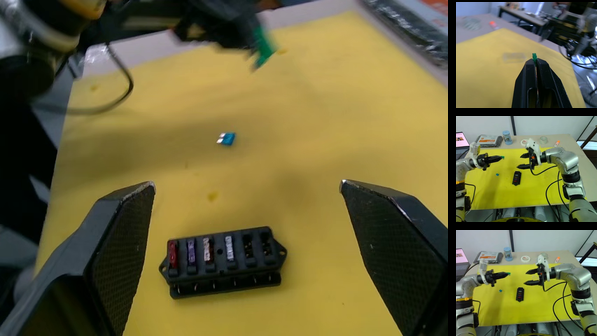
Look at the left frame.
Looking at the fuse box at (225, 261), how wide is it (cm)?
4.3 cm
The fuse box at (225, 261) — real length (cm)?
10.8 cm
